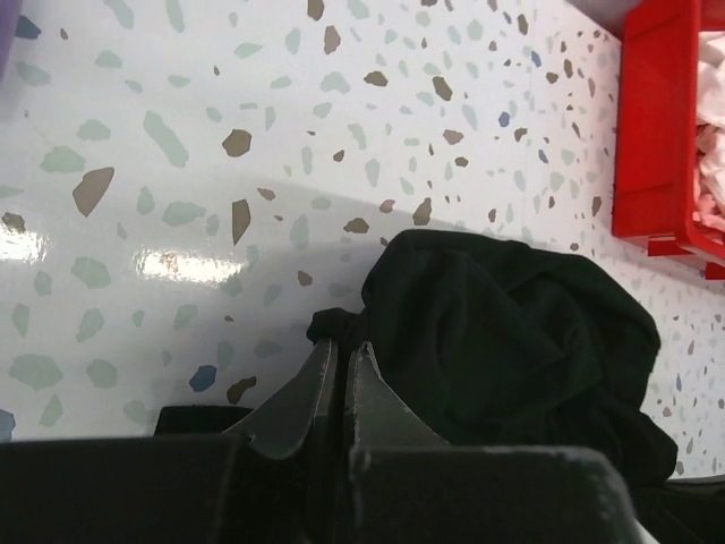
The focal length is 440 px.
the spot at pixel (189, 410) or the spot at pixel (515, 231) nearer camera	the spot at pixel (189, 410)
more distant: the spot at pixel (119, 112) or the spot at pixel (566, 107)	the spot at pixel (566, 107)
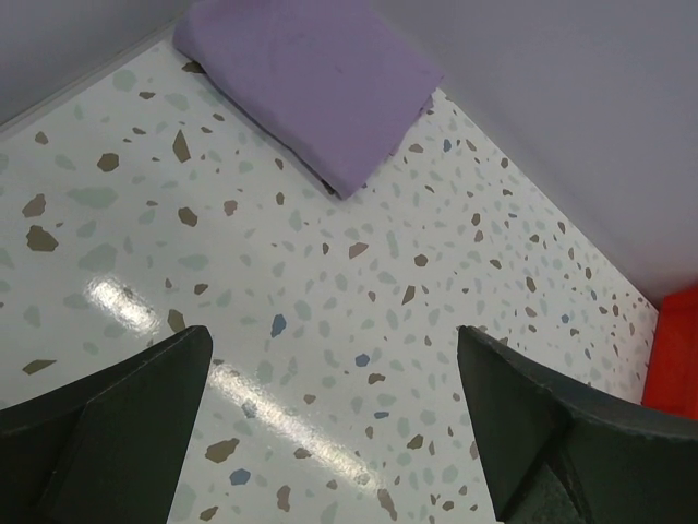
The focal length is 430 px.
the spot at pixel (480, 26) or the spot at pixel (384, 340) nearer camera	the spot at pixel (384, 340)
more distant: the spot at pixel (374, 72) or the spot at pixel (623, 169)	the spot at pixel (623, 169)
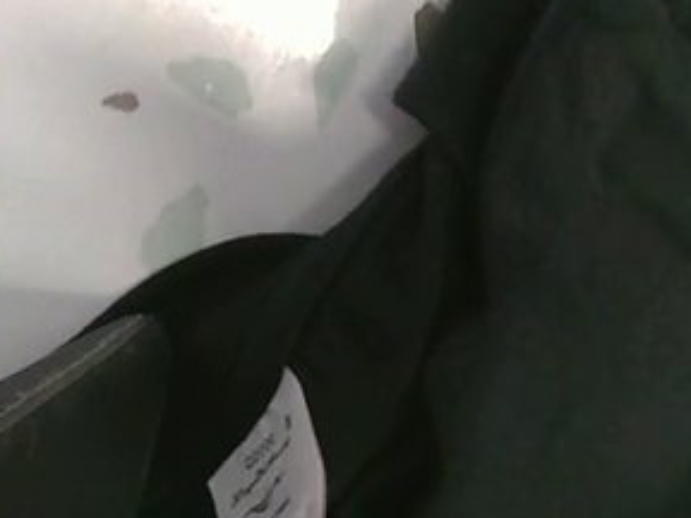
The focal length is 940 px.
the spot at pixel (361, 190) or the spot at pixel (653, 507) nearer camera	the spot at pixel (361, 190)
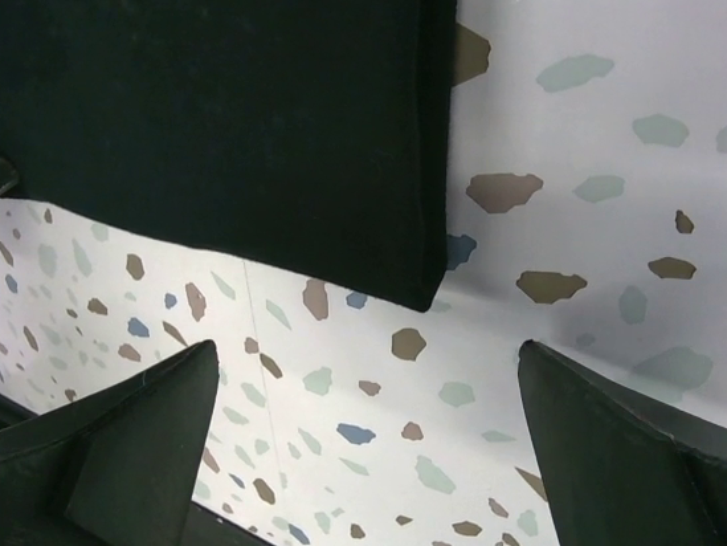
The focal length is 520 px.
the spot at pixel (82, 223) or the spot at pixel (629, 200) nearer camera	the spot at pixel (629, 200)
